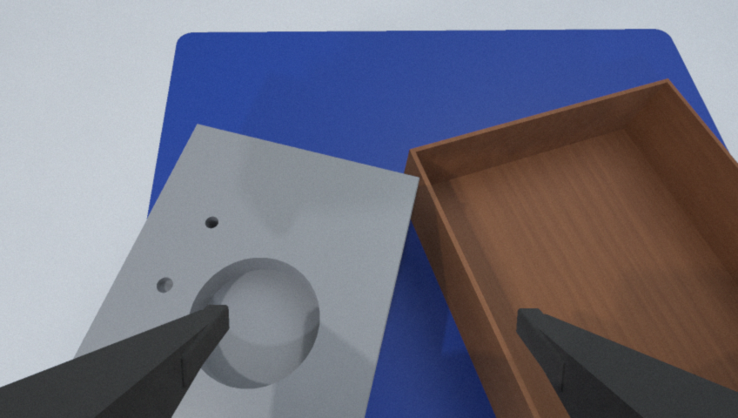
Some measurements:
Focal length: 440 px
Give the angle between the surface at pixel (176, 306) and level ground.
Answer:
0 degrees
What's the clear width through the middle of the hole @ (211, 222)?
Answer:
5 millimeters
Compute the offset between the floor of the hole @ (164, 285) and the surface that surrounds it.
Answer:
4 millimeters
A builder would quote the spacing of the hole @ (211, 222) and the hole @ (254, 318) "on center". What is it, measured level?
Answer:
44 millimeters
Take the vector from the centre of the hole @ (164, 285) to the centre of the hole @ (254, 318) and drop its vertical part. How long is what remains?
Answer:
37 millimeters
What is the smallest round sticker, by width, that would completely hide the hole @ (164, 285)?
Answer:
6 millimeters
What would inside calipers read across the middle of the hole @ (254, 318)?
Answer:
48 millimeters
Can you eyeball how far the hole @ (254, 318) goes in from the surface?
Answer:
15 millimeters
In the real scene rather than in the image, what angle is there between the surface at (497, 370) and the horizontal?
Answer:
90 degrees
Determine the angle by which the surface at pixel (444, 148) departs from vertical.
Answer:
1 degree
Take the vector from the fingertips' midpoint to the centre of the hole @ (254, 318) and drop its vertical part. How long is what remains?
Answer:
42 millimeters
